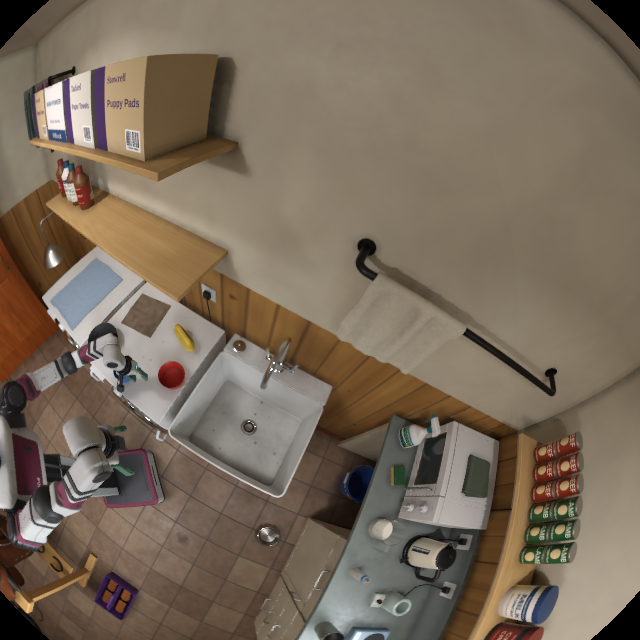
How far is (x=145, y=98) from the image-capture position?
26.4 centimetres

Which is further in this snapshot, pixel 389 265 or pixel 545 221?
pixel 389 265

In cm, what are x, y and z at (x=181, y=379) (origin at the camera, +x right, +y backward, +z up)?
(-63.1, -101.0, -27.1)

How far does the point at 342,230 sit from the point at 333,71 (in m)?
0.40

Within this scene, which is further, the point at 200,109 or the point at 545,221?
the point at 200,109

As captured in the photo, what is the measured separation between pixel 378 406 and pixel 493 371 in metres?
0.64

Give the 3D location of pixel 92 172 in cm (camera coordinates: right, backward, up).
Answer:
(-120.4, -77.9, 78.1)

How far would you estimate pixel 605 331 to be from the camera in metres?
0.42

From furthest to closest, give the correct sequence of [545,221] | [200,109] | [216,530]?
1. [216,530]
2. [200,109]
3. [545,221]

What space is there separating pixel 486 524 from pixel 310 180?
4.839ft

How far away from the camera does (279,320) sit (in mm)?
1021

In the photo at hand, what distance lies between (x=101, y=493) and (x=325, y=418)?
5.072 ft

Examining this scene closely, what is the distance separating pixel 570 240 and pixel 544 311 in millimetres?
226

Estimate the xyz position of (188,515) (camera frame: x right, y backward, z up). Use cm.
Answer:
(-92.1, -122.3, -136.9)

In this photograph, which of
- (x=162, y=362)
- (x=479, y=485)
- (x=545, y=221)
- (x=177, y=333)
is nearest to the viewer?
(x=545, y=221)

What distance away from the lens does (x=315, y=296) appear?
0.84 metres

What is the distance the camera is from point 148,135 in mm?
338

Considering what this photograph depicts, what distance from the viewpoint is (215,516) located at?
128.6 centimetres

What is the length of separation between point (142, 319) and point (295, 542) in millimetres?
1795

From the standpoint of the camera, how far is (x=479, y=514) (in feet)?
2.33

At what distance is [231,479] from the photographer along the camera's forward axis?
58.47 inches

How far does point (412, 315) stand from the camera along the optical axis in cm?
59.6

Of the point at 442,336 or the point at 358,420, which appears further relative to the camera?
the point at 358,420
